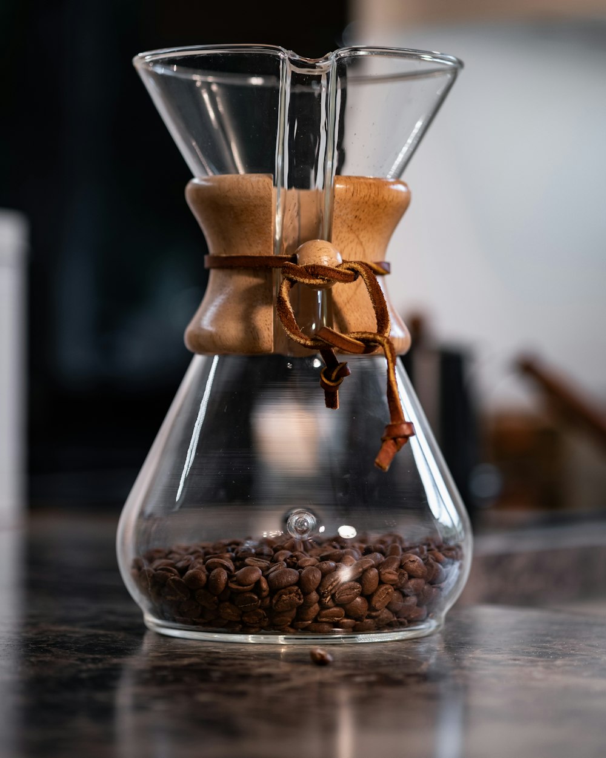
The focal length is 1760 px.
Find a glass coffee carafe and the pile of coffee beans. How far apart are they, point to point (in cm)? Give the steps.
Glass coffee carafe: pixel (294, 363), depth ~ 65.1 cm
Pile of coffee beans: pixel (297, 584), depth ~ 62.0 cm
Difference in the image plane ~ 7.8 cm
Depth difference = 65.1 - 62.0 = 3.1 cm
Distance = sqrt(difference in the image plane**2 + depth difference**2) = sqrt(7.8**2 + 3.1**2) = 8.4 cm
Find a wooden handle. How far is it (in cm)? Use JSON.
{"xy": [253, 235], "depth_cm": 65.7}
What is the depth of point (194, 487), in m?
0.65
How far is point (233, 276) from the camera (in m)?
0.66
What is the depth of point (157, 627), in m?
0.67
